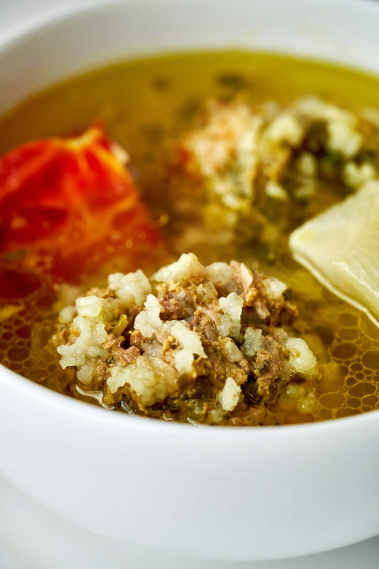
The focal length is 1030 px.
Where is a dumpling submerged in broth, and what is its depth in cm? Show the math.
Location: (187, 342)
Endpoints: (56, 335), (310, 351)
Apparent span = sqrt((310 - 56)**2 + (351 - 335)**2) = 255 px
Real span ~ 4.7 cm
Distance from the camera = focal length * real span / apparent span = 1030 * 4.7 / 255 = 19.0 cm
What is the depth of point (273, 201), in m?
0.25
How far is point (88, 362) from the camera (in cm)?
19.2
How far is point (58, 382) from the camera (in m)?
0.20
